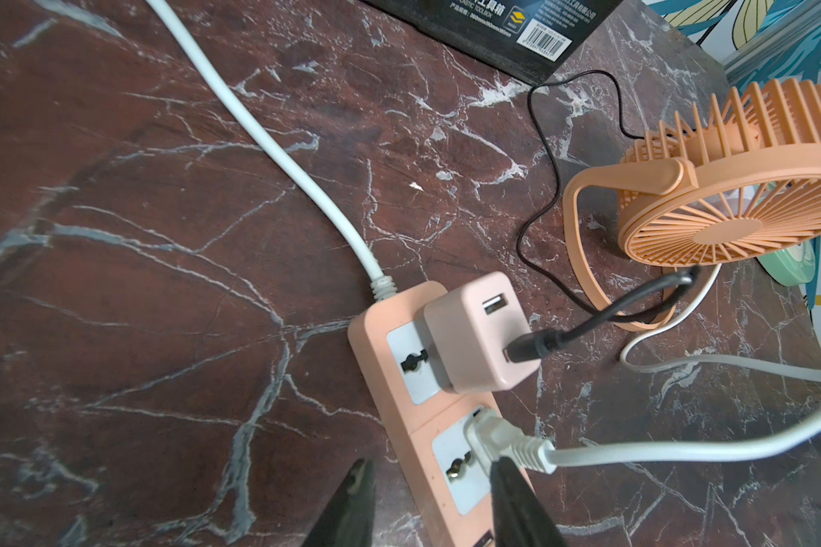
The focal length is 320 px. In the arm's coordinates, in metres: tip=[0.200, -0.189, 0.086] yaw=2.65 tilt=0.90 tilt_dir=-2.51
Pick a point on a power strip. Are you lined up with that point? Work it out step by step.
Power strip: at (424, 413)
Where the gripper would land if it went straight down: (355, 442)
Gap right in the picture: about 0.022 m
Gap up in the picture: about 0.013 m
Picture right, in the arm's axes = (cos(yaw), sin(yaw)) = (cos(2.65), sin(2.65)) = (-0.882, 0.472)
Picture up, in the arm's axes = (-sin(yaw), cos(yaw)) = (-0.472, -0.882)
Move = gap right * picture right + gap up * picture up = 0.022 * (-0.882, 0.472) + 0.013 * (-0.472, -0.882) = (-0.026, -0.001) m
Target = tip + move = (0.200, -0.189) + (-0.026, -0.001) = (0.174, -0.190) m
Length of the move = sqrt((-0.026)^2 + (-0.001)^2) = 0.026 m
Lined up (within 0.02 m)? 0.026 >= 0.02, so no
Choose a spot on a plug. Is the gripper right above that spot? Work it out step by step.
Plug: at (476, 319)
Where the gripper would land if it went straight down: (355, 442)
Gap right in the picture: about 0.018 m
Gap up in the picture: about 0.044 m
Picture right, in the arm's axes = (cos(yaw), sin(yaw)) = (cos(2.65), sin(2.65)) = (-0.882, 0.472)
Picture up, in the arm's axes = (-sin(yaw), cos(yaw)) = (-0.472, -0.882)
Move = gap right * picture right + gap up * picture up = 0.018 * (-0.882, 0.472) + 0.044 * (-0.472, -0.882) = (-0.037, -0.030) m
Target = tip + move = (0.200, -0.189) + (-0.037, -0.030) = (0.163, -0.219) m
Length of the move = sqrt((-0.037)^2 + (-0.030)^2) = 0.048 m
Lined up (within 0.02 m)? 0.048 >= 0.02, so no
